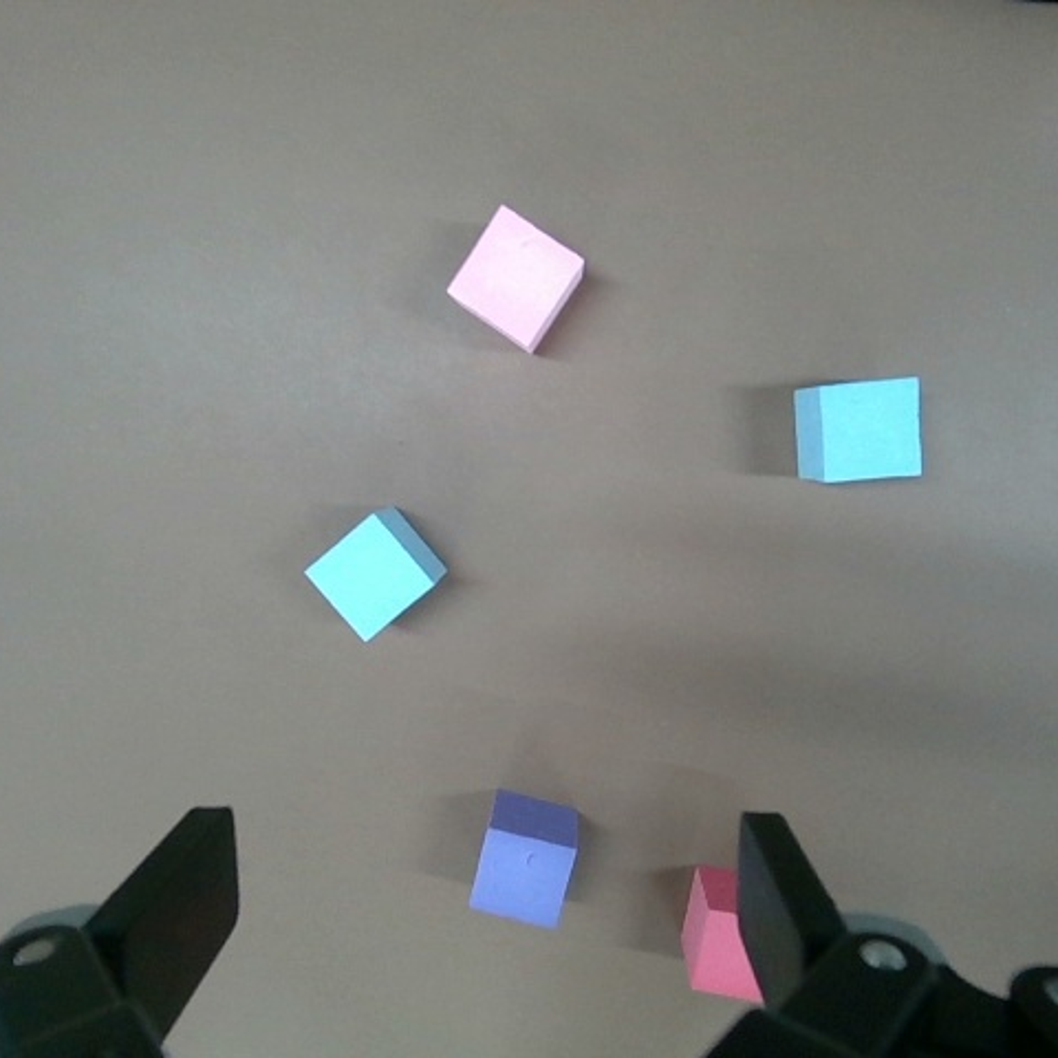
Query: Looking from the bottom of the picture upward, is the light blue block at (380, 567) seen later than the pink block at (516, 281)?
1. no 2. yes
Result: 1.
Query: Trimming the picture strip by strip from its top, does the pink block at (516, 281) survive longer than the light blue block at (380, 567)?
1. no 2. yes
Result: 1.
